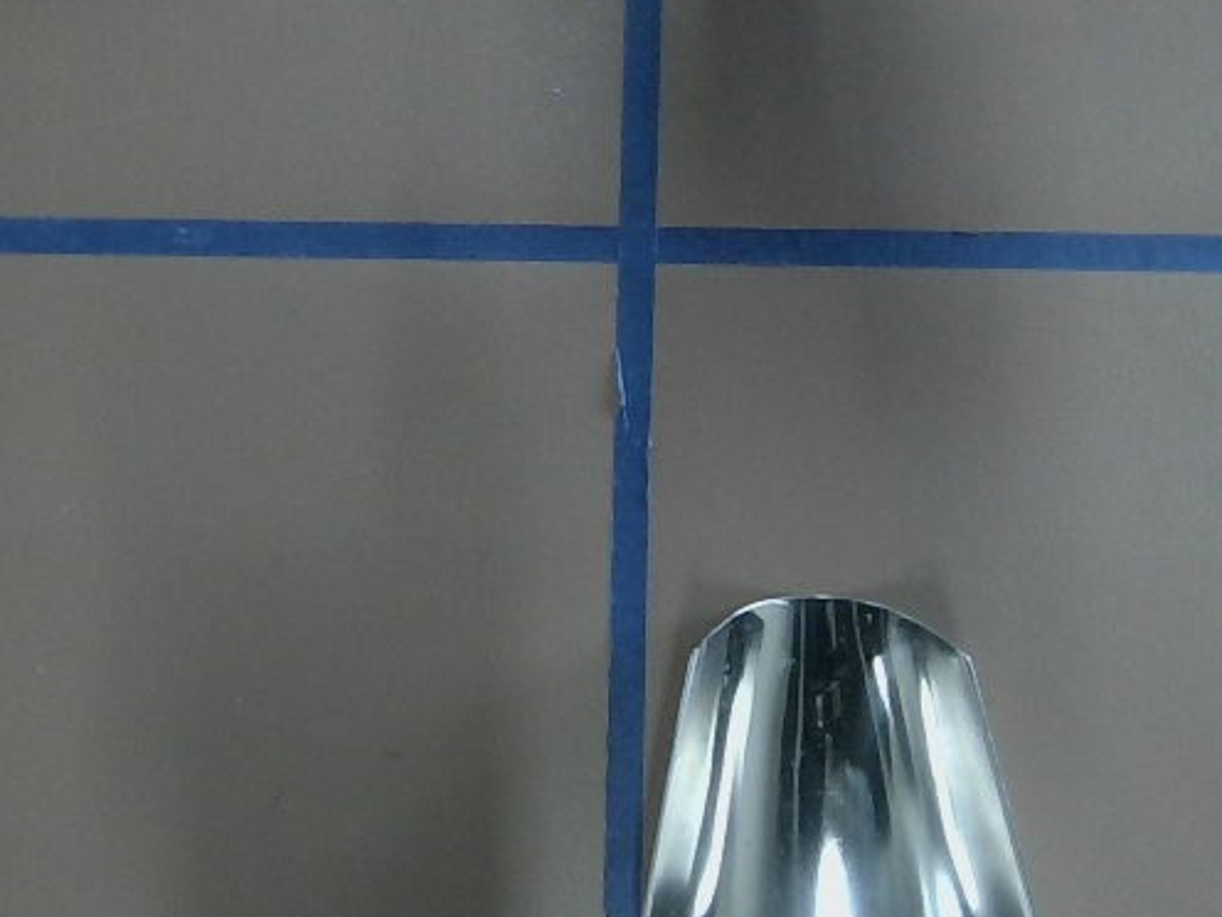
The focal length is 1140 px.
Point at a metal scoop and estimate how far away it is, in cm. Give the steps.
Position in the image: (843, 893)
Edges: (654, 844), (1013, 844)
Size in pixels = 1013 - 654 = 359 px
Actual size: about 9.2 cm
Distance = focal length * actual size / size in pixels = 1140 * 9.2 / 359 = 29.2 cm
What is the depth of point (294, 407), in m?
0.31
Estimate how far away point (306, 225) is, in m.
0.31
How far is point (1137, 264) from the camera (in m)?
0.31
